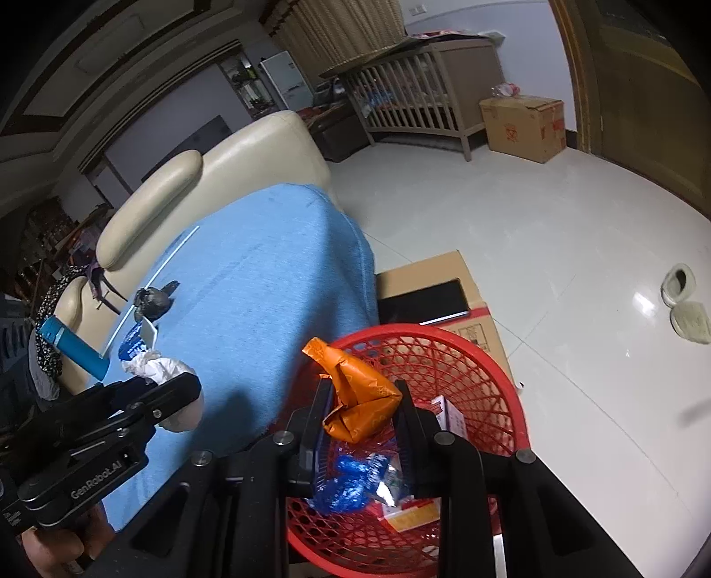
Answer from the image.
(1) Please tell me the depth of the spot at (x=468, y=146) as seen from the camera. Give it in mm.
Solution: ~1467 millimeters
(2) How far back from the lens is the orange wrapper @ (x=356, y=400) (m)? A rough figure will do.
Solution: ~0.10 meters
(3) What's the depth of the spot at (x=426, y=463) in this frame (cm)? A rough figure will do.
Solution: ~7 centimeters
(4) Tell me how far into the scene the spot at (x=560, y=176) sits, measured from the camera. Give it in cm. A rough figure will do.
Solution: ~112 centimeters
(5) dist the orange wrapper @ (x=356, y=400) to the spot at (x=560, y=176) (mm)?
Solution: ~1755 millimeters
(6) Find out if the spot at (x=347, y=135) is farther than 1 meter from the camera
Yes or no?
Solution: yes
